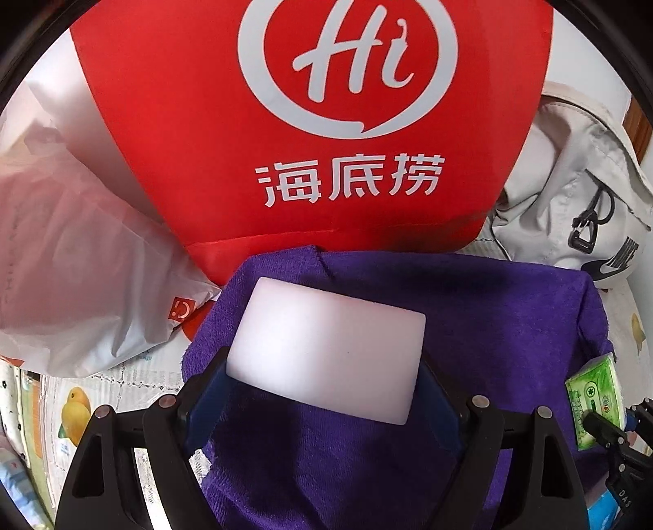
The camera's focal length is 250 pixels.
Q1. Give the depth of the point at <514, 228> relative to the camera. Use mm. Digits only.
A1. 179

Q2. Depth of the point at <310, 235> from the viewer (mm)? Digits only.
A2. 151

Q3. what depth is the point at <385, 118> at
Use mm. Digits only.
A3. 88

Q4. From this vantage point, how far off is the point at <463, 245> (mm)? Digits only.
A4. 181

